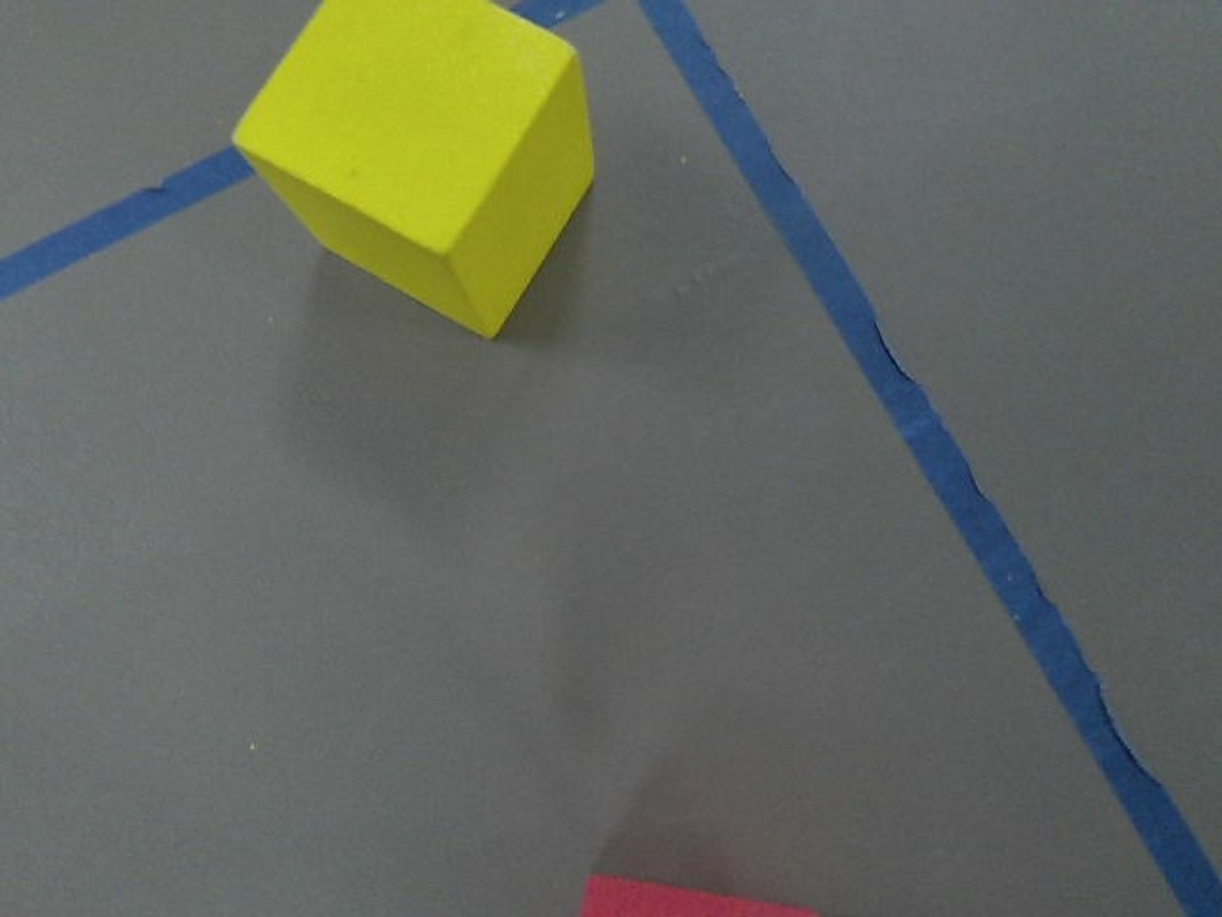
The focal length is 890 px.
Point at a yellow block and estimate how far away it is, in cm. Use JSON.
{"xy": [417, 128], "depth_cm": 16.8}
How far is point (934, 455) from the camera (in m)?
0.205
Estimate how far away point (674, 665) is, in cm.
19.9
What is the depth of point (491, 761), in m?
0.198
